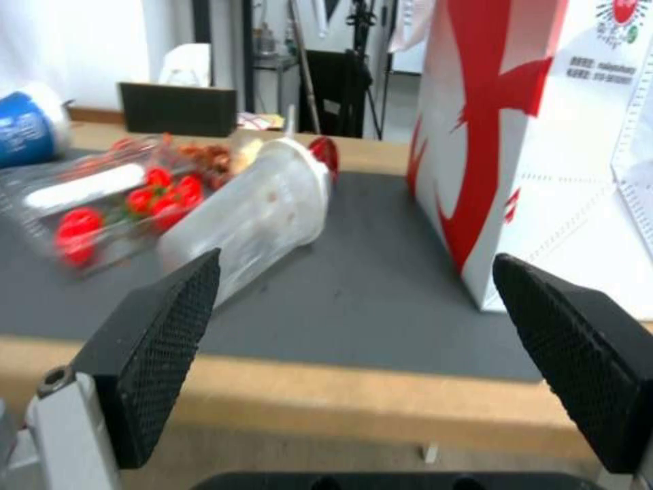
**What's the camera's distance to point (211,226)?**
About 26.4 cm

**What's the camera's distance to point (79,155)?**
About 56.4 cm

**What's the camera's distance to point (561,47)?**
About 22.4 cm

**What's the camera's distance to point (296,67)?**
About 242.1 cm

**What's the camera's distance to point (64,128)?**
About 52.0 cm

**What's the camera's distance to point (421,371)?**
About 24.0 cm

